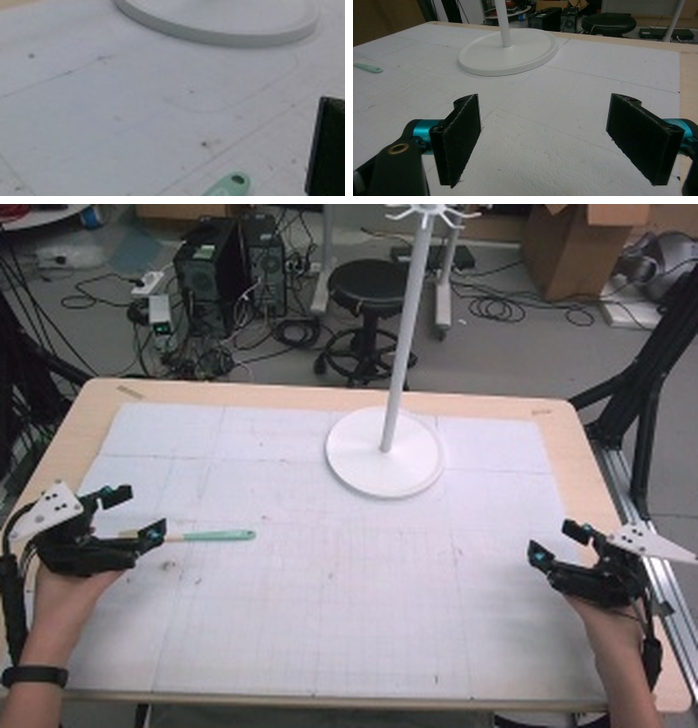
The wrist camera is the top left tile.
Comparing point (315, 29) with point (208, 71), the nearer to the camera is point (208, 71).
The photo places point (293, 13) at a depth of 45 cm.
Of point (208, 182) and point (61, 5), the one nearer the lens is point (208, 182).
